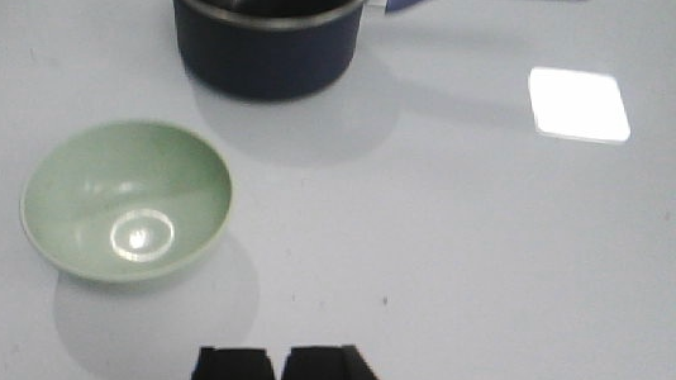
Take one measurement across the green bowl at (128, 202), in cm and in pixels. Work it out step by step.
Actual size ≈ 13.5 cm
Edge pixels: (20, 202), (229, 202)
Apparent size = 229 - 20 = 209 px
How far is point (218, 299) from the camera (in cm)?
42.7
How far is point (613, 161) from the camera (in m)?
0.514
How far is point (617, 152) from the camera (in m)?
0.520
